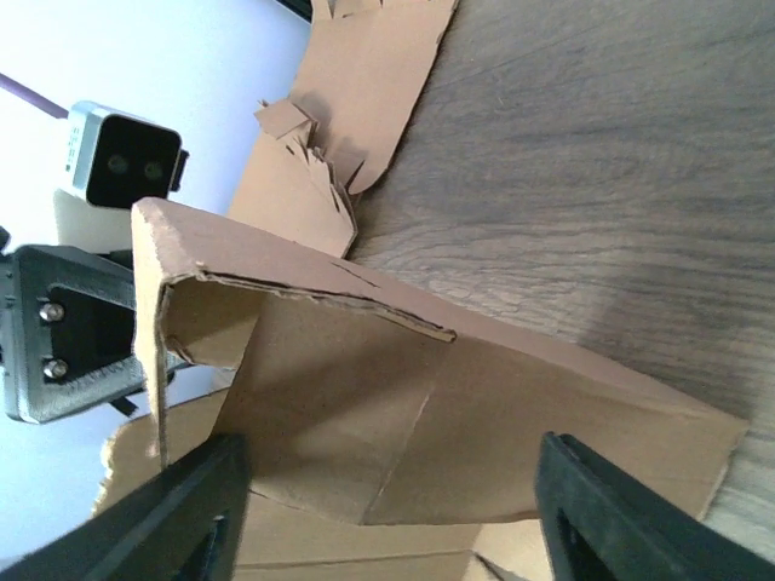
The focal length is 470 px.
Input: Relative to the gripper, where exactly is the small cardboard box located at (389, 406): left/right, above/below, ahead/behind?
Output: 0.0 in to the left, then 0.1 in up, then 0.5 in forward
